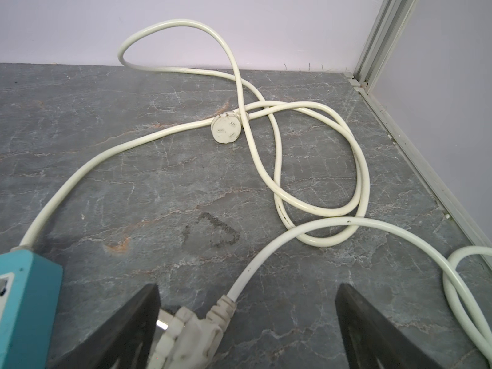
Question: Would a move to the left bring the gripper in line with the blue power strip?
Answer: yes

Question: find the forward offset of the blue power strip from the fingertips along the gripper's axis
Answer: 1.8 centimeters

